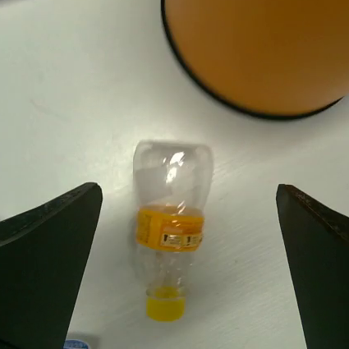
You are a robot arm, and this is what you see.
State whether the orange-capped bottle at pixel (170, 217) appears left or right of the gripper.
Left, that's it.

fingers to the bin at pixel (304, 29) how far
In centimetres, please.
I'd put it at 11.1 centimetres.

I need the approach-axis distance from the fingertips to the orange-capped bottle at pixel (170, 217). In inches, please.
The orange-capped bottle at pixel (170, 217): 1.5 inches.

